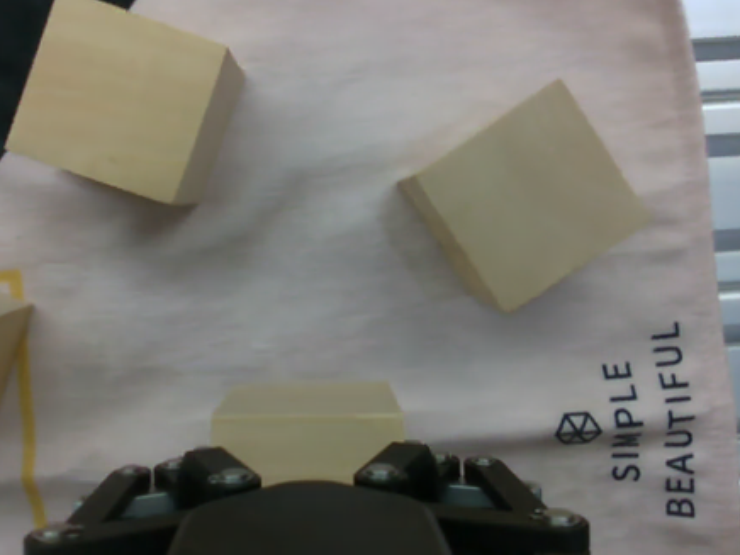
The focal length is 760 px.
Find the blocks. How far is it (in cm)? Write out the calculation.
Location: (126, 95)
Edge pixels: (100, 183), (155, 22)
Size in pixels = sqrt((155 - 100)^2 + (183 - 22)^2) = 170 px
Physical size: about 5.8 cm
Distance from the camera = focal length * physical size / size in pixels = 760 * 5.8 / 170 = 25.9 cm
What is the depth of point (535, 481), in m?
0.324
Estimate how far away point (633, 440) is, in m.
0.318
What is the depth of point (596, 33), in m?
0.314
